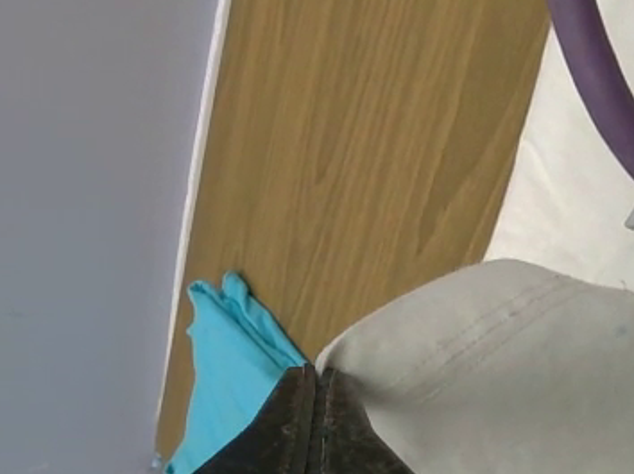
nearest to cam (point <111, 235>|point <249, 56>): Point <249, 56>
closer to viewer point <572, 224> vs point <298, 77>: Point <572, 224>
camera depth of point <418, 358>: 16.7 centimeters
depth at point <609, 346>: 20.7 centimeters
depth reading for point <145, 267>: 59.7 centimeters
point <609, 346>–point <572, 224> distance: 6.4 centimeters
